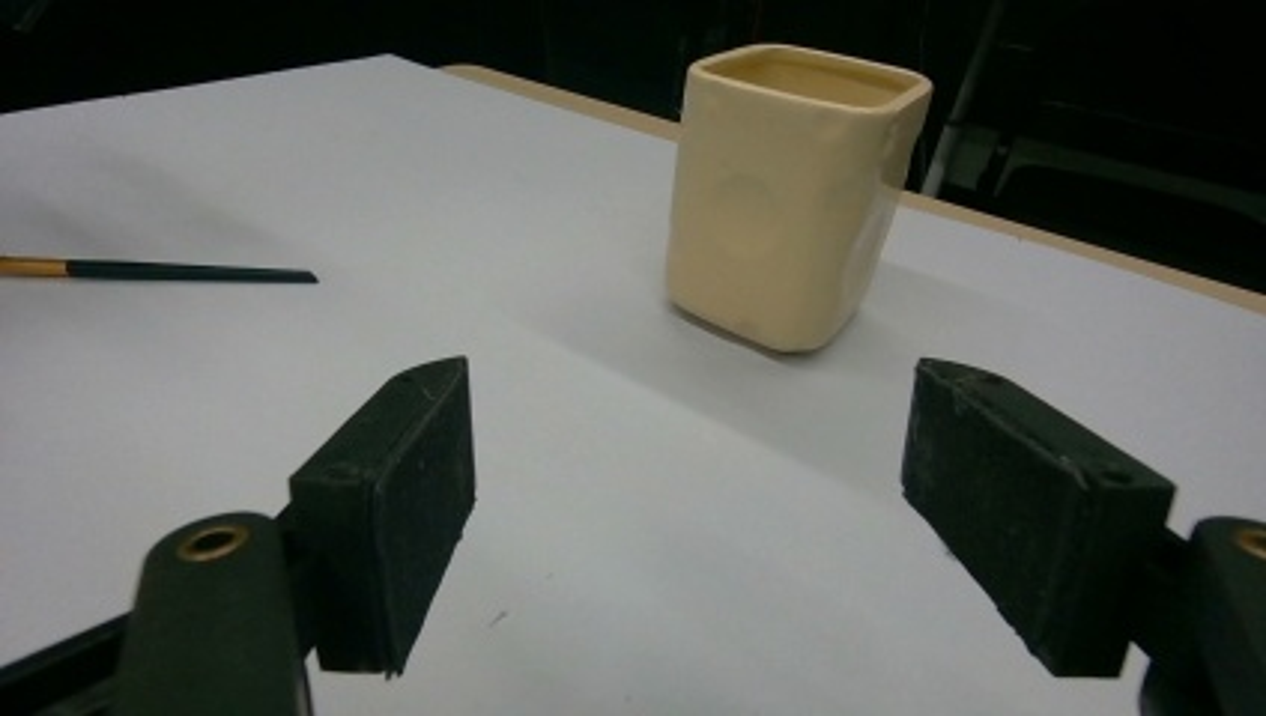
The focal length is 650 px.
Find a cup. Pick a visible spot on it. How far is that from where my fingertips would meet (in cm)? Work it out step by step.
Where the fingertips would meet: pixel (682, 395), depth ≈ 11.2 cm
Cup: pixel (801, 117), depth ≈ 22.7 cm
Forward = object depth - fingertip depth = 22.7 - 11.2 = 11.5 cm
Right of the fingertips ≈ 5.1 cm
Down from the fingertips ≈ -9.0 cm
Total distance = sqrt(forward^2 + right^2 + down^2) = sqrt(11.5^2 + 5.1^2 + (-9.0)^2) = 15.5 cm
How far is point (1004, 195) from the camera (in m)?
1.081
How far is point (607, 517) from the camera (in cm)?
21.3
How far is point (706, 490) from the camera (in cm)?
22.5
